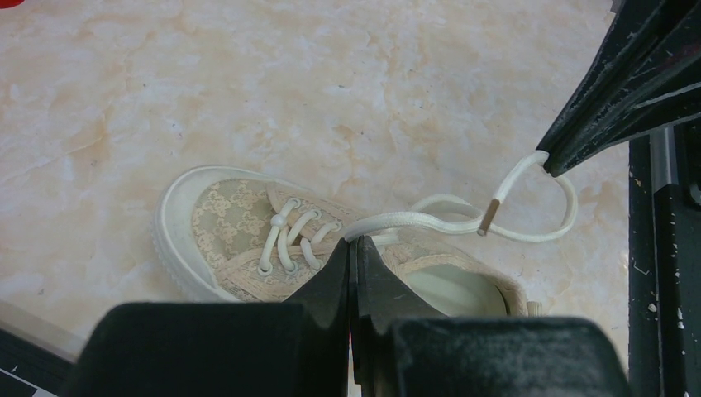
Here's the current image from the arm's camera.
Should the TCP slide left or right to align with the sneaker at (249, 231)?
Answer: The sneaker at (249, 231)? left.
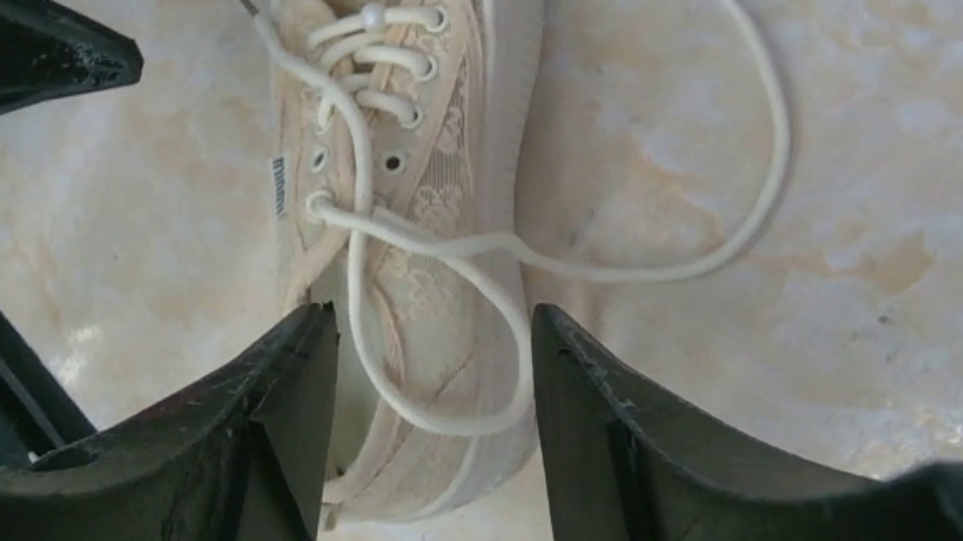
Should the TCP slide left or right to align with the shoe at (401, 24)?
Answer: The shoe at (401, 24)? left.
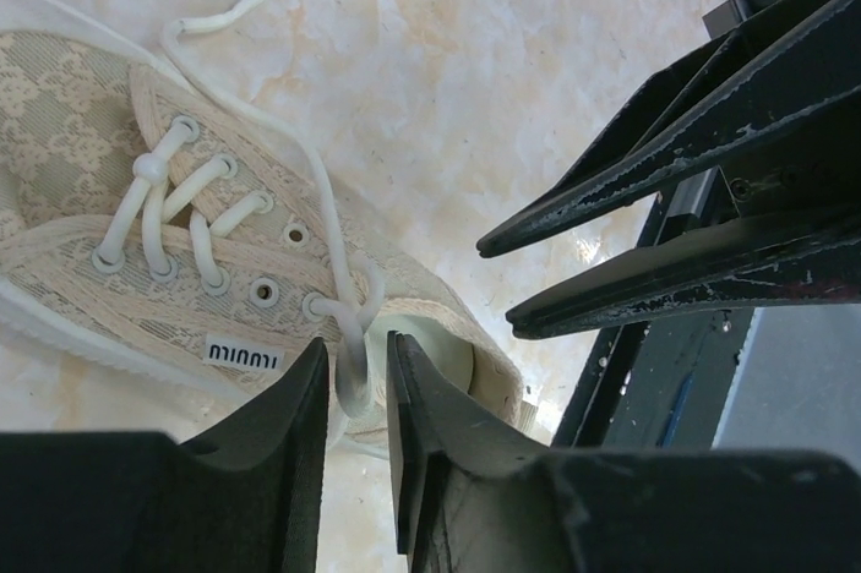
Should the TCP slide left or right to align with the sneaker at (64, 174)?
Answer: The sneaker at (64, 174)? left.
